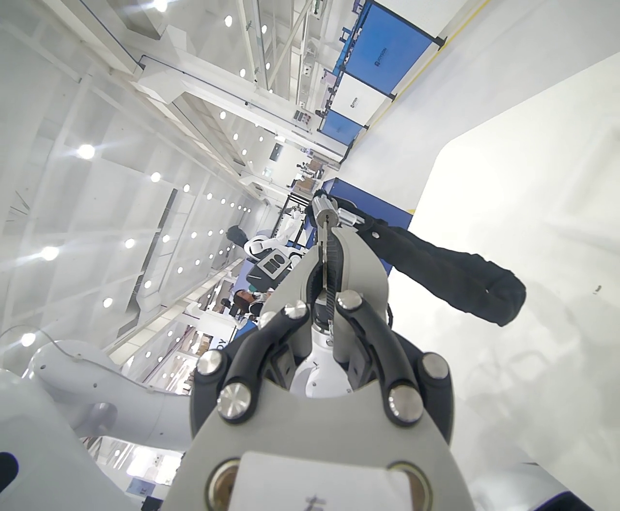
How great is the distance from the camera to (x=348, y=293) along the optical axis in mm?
90

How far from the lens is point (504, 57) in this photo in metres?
1.57

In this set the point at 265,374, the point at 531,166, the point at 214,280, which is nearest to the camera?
the point at 265,374

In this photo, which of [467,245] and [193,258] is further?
[193,258]

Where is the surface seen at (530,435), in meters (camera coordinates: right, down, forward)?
(0.246, 0.217, 0.237)

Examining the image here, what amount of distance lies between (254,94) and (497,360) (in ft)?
14.28

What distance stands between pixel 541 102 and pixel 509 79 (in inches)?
61.93

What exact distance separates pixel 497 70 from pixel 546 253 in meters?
2.07

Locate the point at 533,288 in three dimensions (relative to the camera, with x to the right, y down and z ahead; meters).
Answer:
(0.316, 0.064, 0.319)

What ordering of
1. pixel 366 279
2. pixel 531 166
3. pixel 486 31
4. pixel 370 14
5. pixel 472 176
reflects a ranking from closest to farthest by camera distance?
pixel 366 279, pixel 531 166, pixel 472 176, pixel 486 31, pixel 370 14

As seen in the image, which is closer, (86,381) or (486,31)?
(86,381)

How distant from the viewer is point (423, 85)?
9.550ft

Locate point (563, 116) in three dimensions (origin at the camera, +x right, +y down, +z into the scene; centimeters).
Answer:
(43.3, -21.9, 37.0)

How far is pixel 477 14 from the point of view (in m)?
2.18

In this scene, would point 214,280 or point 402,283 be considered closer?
point 402,283

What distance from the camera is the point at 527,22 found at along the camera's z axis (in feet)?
4.74

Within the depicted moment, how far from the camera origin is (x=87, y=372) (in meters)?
0.32

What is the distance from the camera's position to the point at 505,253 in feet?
1.26

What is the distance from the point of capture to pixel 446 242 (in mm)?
534

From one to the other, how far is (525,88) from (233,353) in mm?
2021

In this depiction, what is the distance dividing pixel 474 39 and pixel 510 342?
9.878 feet

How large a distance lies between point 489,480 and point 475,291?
0.24 meters

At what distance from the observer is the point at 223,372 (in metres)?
0.07
